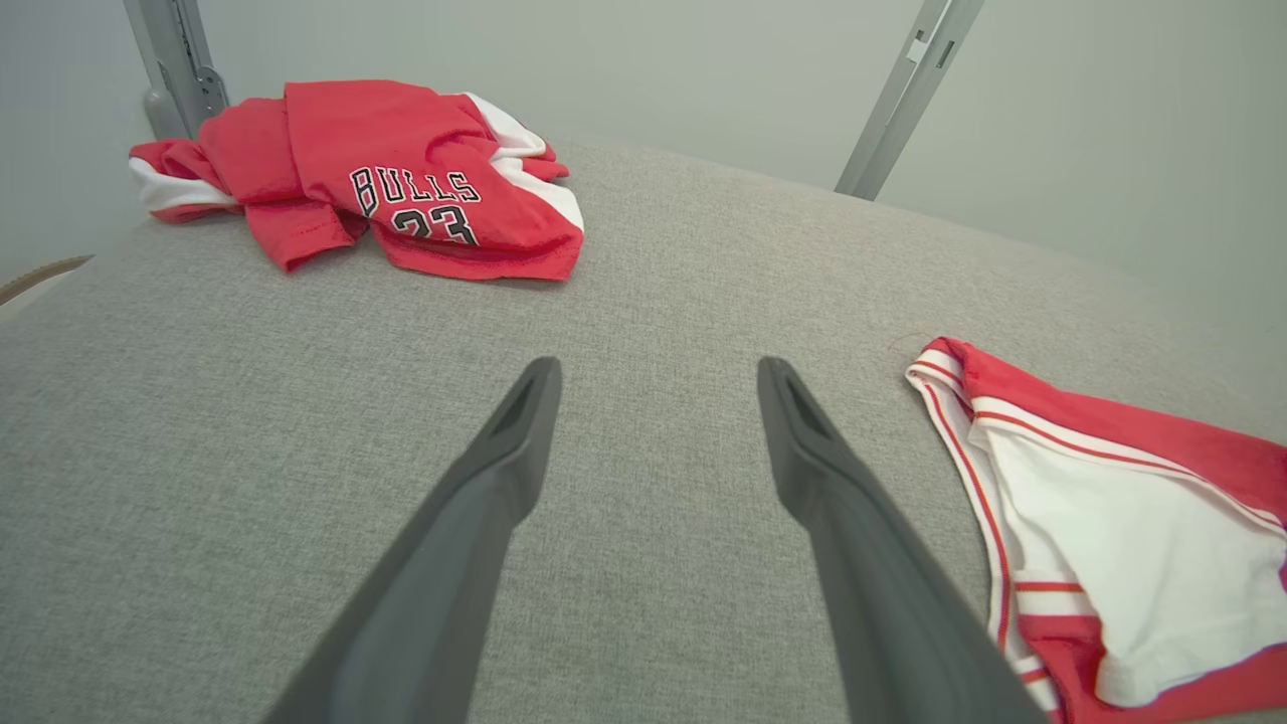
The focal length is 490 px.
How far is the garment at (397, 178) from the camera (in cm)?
26.6
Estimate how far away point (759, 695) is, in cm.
16.3
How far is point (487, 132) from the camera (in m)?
0.34
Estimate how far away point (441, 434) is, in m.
0.19
